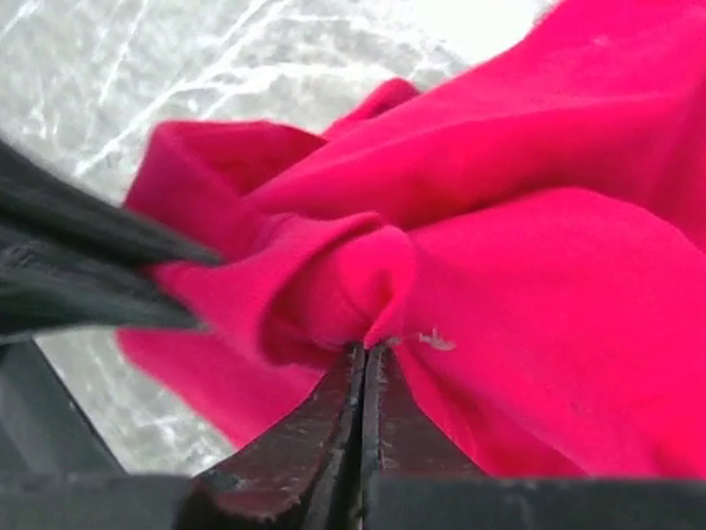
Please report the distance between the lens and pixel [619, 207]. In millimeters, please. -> 204 millimeters
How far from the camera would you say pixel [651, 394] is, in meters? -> 0.212 meters
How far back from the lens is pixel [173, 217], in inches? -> 6.1 inches
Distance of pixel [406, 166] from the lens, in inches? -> 7.4 inches
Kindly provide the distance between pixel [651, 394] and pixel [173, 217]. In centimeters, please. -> 16.1 centimeters
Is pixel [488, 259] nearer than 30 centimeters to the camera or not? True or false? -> True
